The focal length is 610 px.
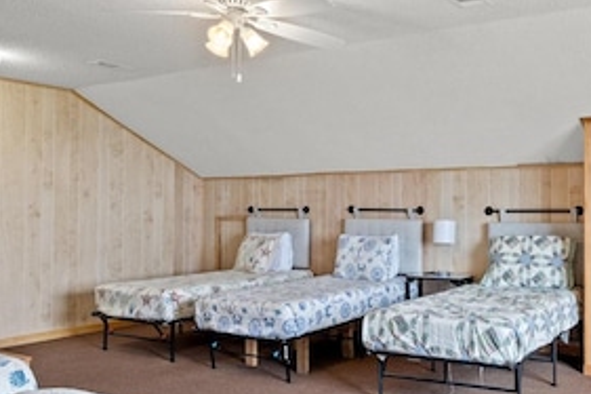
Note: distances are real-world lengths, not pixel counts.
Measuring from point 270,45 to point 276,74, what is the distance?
0.61m

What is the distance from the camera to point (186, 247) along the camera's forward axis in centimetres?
814

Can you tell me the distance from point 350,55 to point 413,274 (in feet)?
7.39

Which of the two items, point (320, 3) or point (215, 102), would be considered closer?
point (320, 3)

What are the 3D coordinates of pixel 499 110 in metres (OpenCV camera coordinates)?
(1.68, -0.71, 4.76)

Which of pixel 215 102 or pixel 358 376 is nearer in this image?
pixel 358 376

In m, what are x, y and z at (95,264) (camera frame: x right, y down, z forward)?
(-2.05, 0.74, 7.21)

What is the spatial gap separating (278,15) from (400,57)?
1.13m

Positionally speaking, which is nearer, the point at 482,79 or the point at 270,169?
the point at 482,79

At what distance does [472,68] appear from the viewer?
173 inches

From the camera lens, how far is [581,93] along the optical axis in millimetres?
4184

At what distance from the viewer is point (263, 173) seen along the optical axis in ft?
24.5

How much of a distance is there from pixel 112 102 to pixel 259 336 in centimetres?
339

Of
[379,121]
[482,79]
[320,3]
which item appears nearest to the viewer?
[320,3]

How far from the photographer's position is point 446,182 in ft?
19.3

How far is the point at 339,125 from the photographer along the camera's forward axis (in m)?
5.87

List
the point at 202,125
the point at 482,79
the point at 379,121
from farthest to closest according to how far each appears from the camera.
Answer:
1. the point at 202,125
2. the point at 379,121
3. the point at 482,79

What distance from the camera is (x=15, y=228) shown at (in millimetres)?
6593

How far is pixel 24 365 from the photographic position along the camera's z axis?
3.05 meters

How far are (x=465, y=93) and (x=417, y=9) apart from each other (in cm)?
121

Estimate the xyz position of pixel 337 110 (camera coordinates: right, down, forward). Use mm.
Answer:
(426, -789, 5638)

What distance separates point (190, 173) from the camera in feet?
26.8

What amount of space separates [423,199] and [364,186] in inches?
29.1
